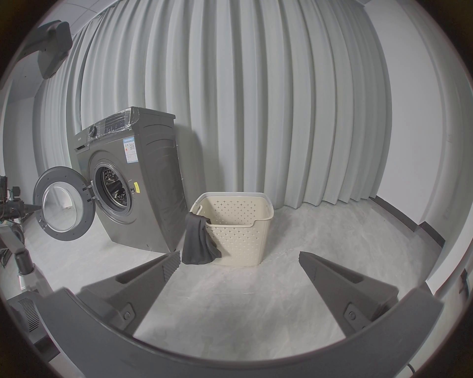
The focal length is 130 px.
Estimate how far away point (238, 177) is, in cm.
105.4
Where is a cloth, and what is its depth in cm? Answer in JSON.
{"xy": [199, 250], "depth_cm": 53.2}
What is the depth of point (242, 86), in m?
0.792
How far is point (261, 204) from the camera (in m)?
0.743
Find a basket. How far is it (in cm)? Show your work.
Pixel: (240, 218)
Edges: (232, 192), (232, 265)
Span in pixels = 265 − 192 = 73 px
Physical span ≈ 42.1 cm
Depth = focal length × physical span / span in pixels = 130 × 42.1 / 73 = 75.0 cm
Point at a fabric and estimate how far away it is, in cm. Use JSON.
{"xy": [276, 91], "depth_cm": 79.2}
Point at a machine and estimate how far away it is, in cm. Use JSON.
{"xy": [127, 177], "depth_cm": 50.2}
